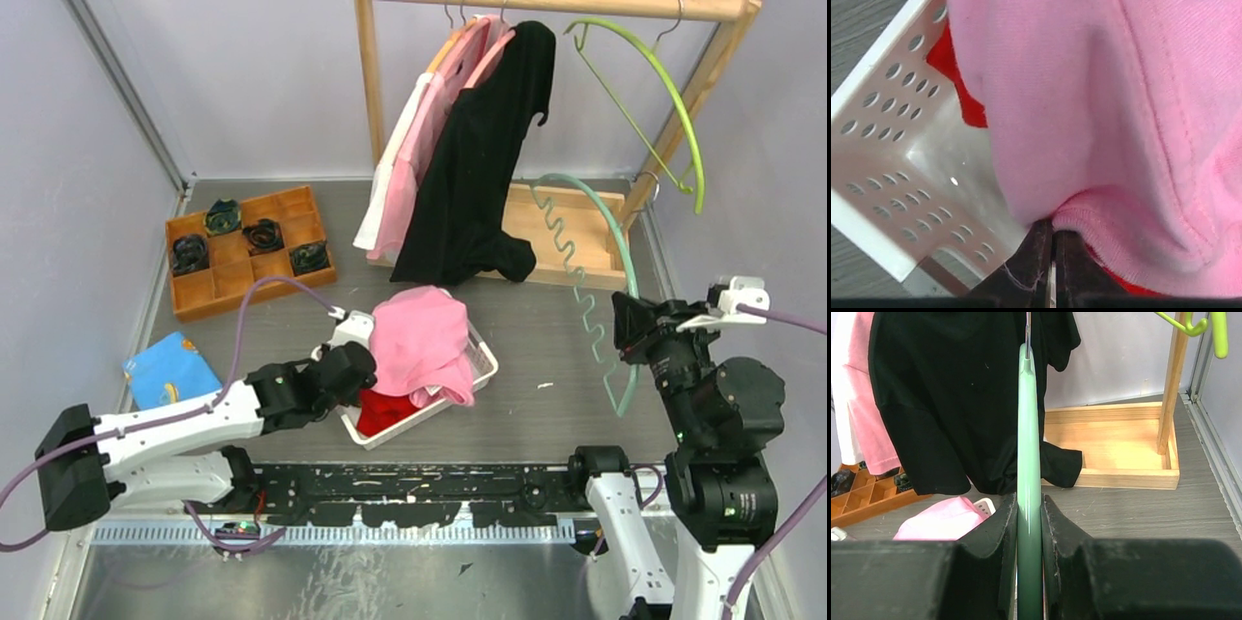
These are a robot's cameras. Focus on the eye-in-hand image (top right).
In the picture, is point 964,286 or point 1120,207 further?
point 964,286

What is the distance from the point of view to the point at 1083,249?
11.3 centimetres

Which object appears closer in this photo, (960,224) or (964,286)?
(964,286)

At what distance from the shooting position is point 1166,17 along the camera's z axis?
95mm

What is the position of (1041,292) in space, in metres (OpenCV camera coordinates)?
(0.001, 0.029, 0.083)

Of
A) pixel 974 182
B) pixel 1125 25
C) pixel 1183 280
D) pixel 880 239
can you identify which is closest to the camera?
pixel 1125 25

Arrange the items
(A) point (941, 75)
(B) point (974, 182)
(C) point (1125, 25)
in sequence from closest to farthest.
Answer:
1. (C) point (1125, 25)
2. (A) point (941, 75)
3. (B) point (974, 182)

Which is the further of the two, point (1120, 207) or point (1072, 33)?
point (1120, 207)

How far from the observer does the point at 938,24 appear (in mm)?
171

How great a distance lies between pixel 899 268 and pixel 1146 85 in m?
0.114

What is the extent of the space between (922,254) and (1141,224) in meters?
0.091

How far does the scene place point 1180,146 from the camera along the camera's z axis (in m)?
0.100

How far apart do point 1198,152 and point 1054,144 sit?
1.58 inches

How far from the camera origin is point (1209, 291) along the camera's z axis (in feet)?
0.397

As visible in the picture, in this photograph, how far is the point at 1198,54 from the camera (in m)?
0.097

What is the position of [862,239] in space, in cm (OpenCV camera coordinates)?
(-6.6, 3.2, 15.5)

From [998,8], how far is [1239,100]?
6.6 cm

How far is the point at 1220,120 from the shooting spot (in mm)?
104

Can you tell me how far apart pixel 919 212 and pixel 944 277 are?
4.4 cm

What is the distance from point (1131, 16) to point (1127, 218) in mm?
59

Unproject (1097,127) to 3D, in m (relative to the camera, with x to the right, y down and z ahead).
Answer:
(0.017, -0.007, 0.114)

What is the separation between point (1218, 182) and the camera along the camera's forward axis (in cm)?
11.2

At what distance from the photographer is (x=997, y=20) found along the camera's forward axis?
0.105 meters
